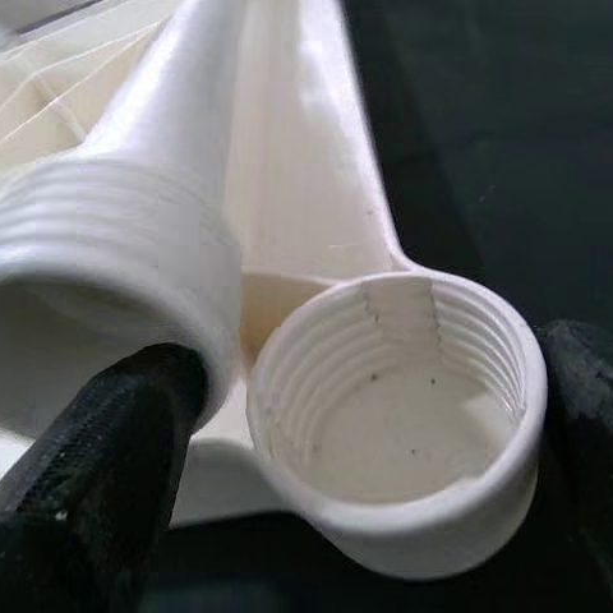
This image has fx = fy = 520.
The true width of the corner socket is 4.8 cm.
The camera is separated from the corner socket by 12.3 cm.
